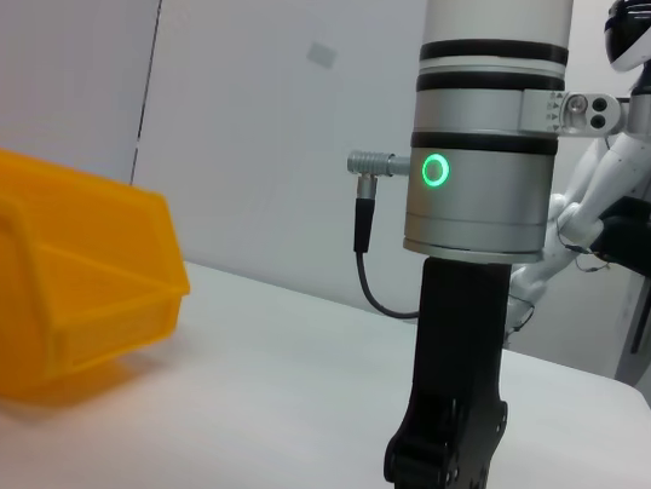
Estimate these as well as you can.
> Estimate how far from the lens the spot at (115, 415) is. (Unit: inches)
About 17.5 inches.
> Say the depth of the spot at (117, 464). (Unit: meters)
About 0.390 meters.
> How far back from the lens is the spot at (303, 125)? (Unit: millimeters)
About 836 millimeters.
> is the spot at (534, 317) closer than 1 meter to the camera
No.
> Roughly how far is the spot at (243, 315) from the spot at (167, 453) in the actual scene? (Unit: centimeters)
About 30.2 centimeters.
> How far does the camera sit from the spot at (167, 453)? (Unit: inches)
About 16.3 inches.
